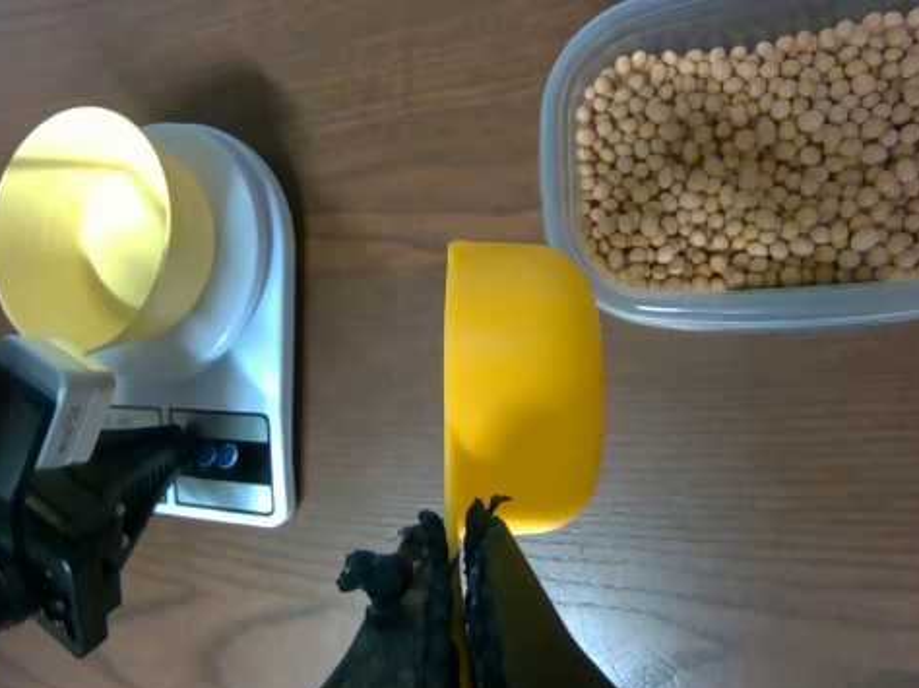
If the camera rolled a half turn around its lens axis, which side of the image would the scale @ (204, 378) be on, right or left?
right
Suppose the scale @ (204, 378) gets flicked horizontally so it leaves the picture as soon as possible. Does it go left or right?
left
